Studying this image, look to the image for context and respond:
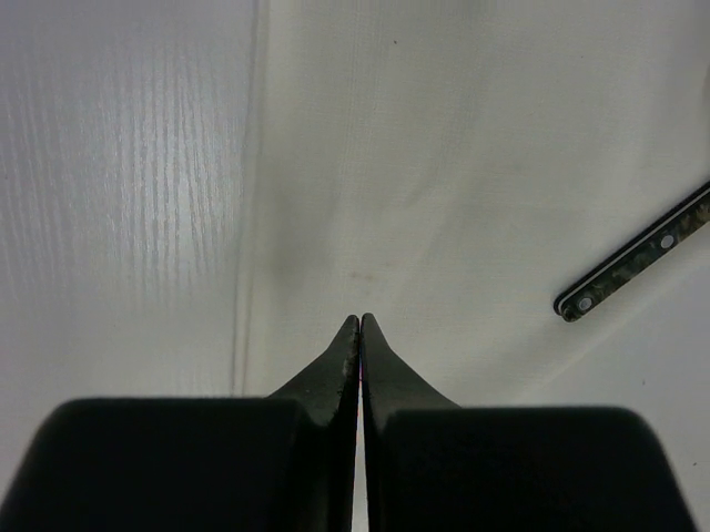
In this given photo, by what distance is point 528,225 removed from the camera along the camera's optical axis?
0.613ft

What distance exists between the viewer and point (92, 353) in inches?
6.80

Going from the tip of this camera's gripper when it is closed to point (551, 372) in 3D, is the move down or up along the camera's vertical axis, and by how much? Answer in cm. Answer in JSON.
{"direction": "down", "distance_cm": 3.6}

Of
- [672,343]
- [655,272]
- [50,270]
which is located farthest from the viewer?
[672,343]

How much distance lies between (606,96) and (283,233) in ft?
0.456

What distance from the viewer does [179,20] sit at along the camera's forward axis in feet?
0.442

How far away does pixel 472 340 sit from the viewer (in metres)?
0.206

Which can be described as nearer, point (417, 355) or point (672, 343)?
point (417, 355)

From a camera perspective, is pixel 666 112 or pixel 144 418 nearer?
pixel 144 418

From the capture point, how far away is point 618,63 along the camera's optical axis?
0.167 m

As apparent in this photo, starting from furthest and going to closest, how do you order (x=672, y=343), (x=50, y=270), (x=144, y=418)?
1. (x=672, y=343)
2. (x=50, y=270)
3. (x=144, y=418)

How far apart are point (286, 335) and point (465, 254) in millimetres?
84

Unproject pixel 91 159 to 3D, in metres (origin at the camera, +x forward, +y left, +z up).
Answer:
(0.145, 0.091, 0.037)

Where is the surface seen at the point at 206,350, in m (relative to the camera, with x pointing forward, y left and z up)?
(0.182, 0.065, -0.035)

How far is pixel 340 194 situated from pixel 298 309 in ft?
0.169

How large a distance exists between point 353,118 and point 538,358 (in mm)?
150

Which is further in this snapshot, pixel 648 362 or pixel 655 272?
pixel 648 362

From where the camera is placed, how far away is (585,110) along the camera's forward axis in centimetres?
17.2

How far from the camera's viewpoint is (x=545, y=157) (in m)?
0.176

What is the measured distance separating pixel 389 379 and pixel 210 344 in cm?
11.3

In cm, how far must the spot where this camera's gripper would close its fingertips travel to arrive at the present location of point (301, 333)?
4.5

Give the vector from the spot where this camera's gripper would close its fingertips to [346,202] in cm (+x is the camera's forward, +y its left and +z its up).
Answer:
(1.8, 0.4, 4.4)

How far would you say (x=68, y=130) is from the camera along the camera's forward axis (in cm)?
14.1

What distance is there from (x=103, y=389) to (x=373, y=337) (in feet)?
0.421

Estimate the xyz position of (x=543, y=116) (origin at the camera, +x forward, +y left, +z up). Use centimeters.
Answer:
(16.9, -7.1, 5.9)

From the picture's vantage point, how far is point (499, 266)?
0.631ft

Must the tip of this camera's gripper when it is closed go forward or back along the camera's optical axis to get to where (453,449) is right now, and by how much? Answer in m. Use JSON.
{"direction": "back", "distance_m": 0.117}
